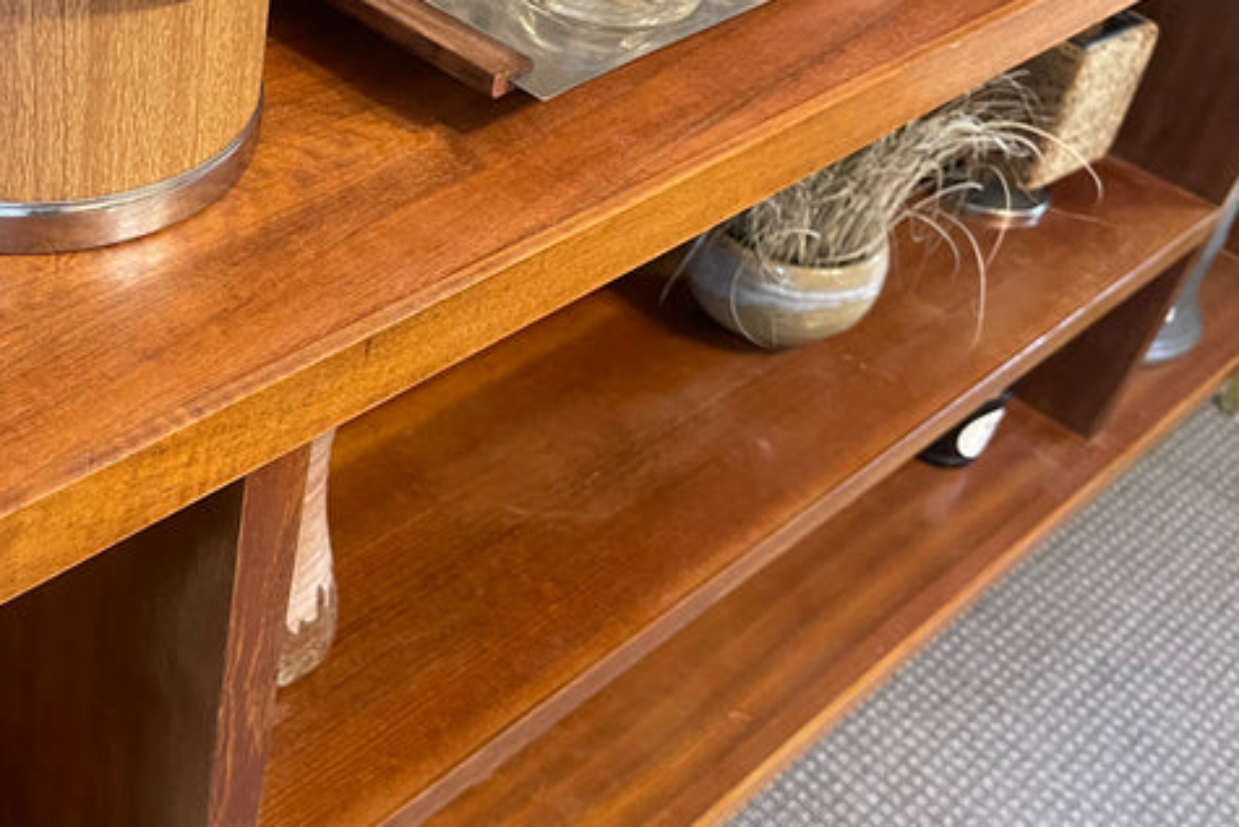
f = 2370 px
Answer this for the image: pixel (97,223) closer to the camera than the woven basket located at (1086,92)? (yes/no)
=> Yes.
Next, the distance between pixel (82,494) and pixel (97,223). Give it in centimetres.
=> 8.9 centimetres.
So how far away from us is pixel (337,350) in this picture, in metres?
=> 0.686 metres.
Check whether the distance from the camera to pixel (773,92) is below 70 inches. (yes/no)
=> Yes.
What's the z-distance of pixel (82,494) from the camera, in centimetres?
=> 65.2 centimetres.
